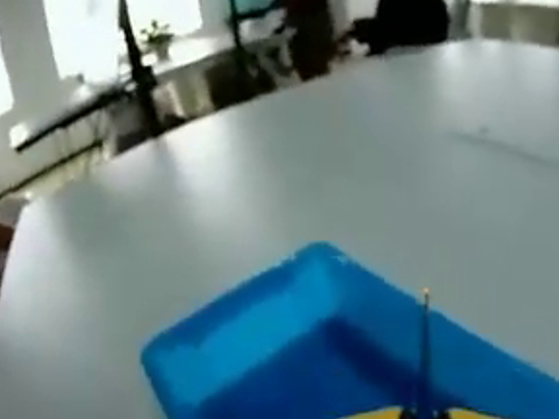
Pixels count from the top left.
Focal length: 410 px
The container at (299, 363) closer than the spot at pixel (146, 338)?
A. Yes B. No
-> A
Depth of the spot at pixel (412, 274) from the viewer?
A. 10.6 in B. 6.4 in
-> A
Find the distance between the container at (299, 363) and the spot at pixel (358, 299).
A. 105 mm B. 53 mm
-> B
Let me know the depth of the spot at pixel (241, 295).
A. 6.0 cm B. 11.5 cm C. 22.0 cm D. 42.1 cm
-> C
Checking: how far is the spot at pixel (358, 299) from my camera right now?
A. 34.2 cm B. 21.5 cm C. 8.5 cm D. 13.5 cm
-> B
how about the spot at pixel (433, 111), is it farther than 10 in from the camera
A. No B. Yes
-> B
